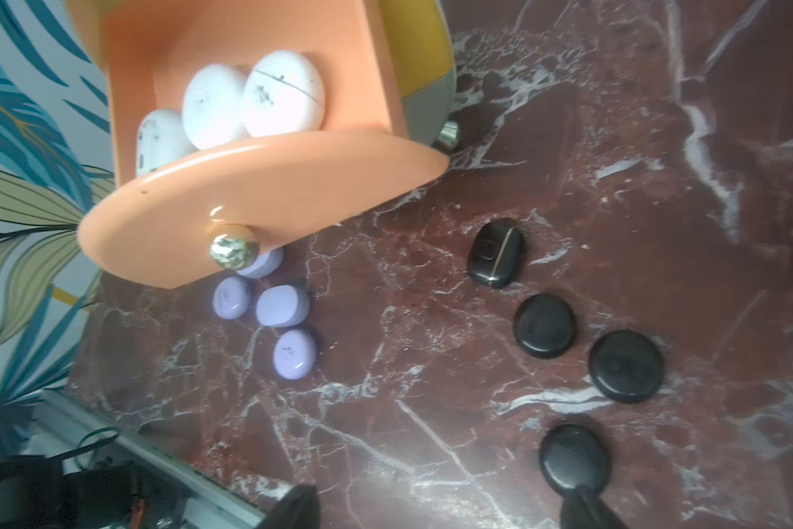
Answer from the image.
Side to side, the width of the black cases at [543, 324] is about 49 mm.
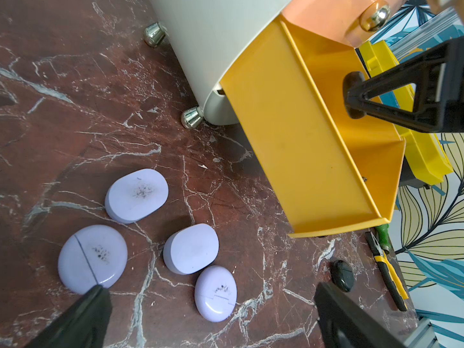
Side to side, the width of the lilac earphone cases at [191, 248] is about 41 mm.
